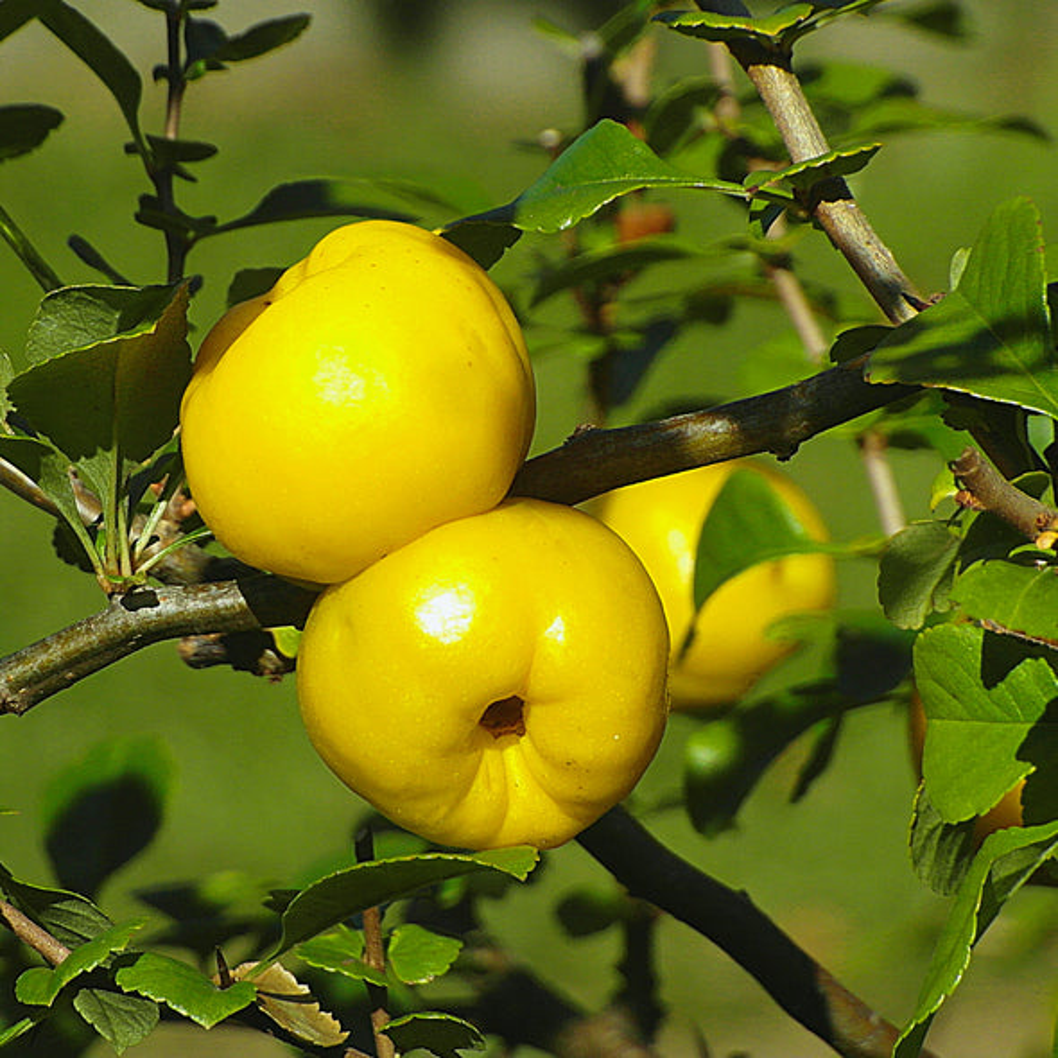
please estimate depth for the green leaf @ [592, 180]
Around 0.274m
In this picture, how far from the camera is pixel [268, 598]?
Around 0.272m
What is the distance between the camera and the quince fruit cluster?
Around 0.256m
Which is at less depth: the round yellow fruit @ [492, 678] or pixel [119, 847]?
The round yellow fruit @ [492, 678]
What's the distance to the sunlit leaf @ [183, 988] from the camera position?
Around 0.253m
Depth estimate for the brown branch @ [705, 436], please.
Around 0.265m
